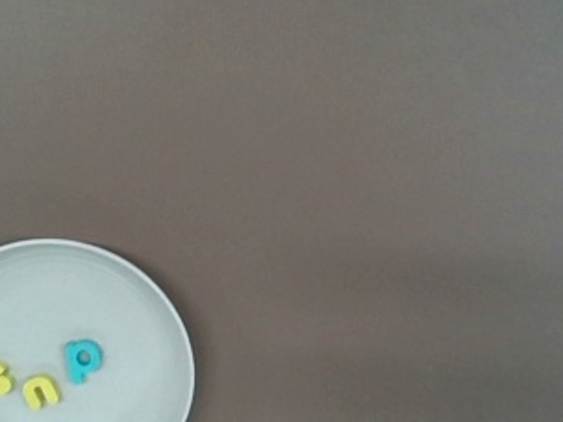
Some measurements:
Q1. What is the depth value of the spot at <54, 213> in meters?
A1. 0.498 m

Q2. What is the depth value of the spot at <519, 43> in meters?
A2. 0.507 m

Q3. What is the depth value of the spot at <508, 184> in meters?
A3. 0.523 m

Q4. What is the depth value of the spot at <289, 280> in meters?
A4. 0.521 m

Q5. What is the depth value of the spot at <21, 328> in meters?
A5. 0.506 m

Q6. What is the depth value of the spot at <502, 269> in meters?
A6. 0.534 m

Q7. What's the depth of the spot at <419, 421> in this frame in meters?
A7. 0.549 m

